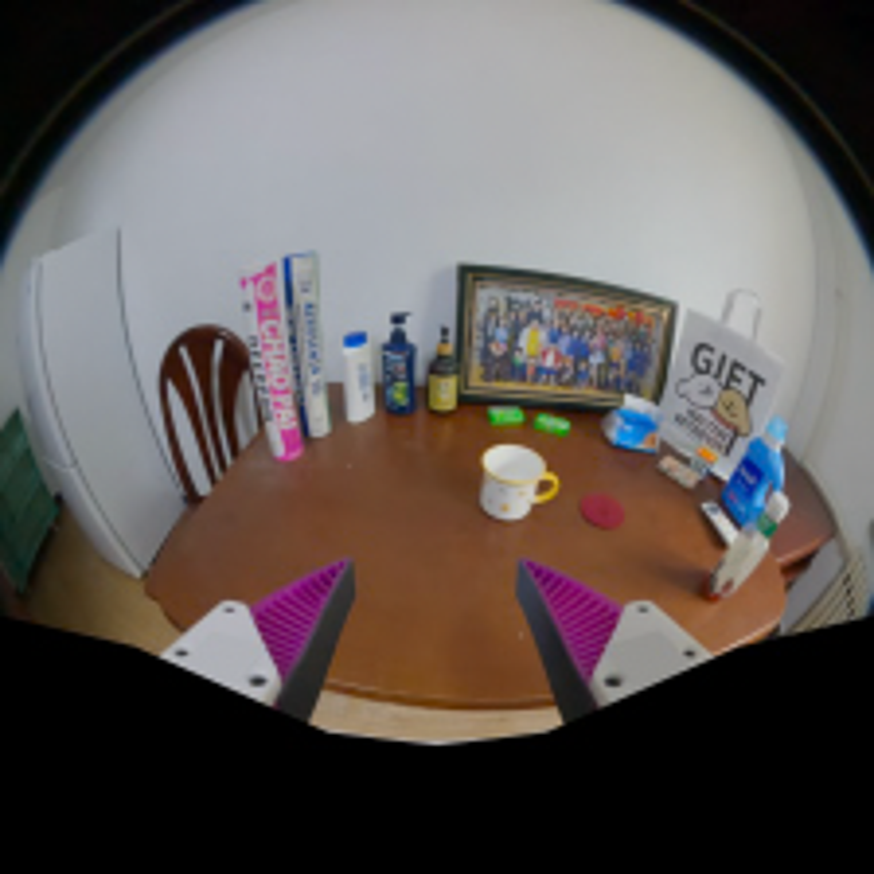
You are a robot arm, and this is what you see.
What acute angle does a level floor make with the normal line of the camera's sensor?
34°.
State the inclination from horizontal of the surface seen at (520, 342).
78°.
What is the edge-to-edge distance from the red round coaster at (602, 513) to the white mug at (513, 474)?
8.0 centimeters.
